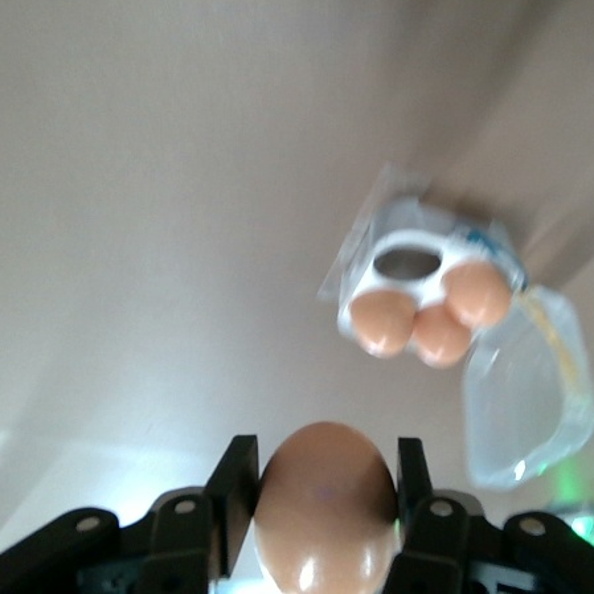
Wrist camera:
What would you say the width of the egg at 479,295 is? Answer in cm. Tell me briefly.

Somewhere near 3.9 cm.

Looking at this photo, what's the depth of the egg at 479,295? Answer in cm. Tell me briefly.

About 29.8 cm from the camera.

